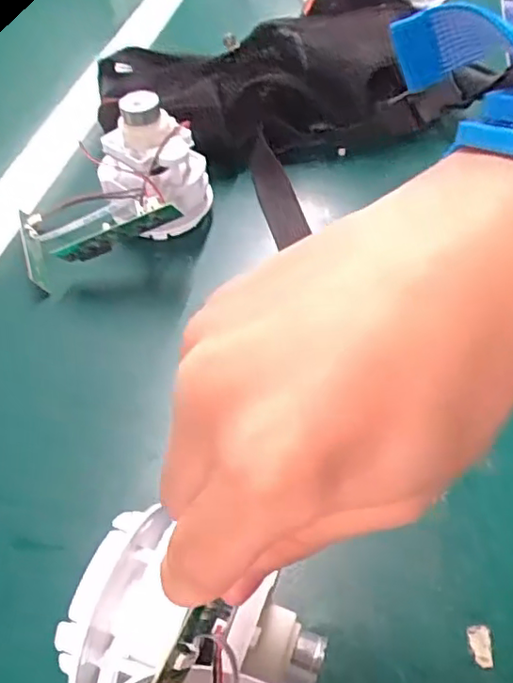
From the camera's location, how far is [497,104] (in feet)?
0.480

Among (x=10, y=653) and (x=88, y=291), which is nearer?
(x=10, y=653)

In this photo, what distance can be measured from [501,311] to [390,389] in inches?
1.11

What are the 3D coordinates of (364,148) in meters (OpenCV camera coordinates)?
(0.083, -0.149, 0.470)

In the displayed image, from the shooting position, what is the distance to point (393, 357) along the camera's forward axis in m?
0.121

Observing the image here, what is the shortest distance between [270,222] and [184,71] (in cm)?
13.4

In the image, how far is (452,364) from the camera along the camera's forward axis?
123mm

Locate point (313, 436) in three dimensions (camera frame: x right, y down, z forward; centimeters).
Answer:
(1.1, 1.8, 11.6)

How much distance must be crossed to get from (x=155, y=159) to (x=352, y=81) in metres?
0.181

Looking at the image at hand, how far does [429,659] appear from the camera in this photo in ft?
0.776

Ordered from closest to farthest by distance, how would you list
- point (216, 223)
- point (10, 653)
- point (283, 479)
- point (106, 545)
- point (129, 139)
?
1. point (283, 479)
2. point (106, 545)
3. point (10, 653)
4. point (129, 139)
5. point (216, 223)

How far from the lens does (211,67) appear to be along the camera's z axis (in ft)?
1.462

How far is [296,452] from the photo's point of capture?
0.115 meters

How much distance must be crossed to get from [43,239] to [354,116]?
242 millimetres

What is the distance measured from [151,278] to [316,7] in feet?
0.807

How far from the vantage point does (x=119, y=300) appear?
0.378m

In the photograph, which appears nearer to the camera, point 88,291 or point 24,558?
point 24,558

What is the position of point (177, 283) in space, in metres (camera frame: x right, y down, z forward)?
(-0.050, -0.036, 0.381)

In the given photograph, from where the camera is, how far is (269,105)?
0.446 meters

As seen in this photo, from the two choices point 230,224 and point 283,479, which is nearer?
point 283,479

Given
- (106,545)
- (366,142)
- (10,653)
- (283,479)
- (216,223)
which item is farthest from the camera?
(366,142)

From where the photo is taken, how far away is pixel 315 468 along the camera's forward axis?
116 mm
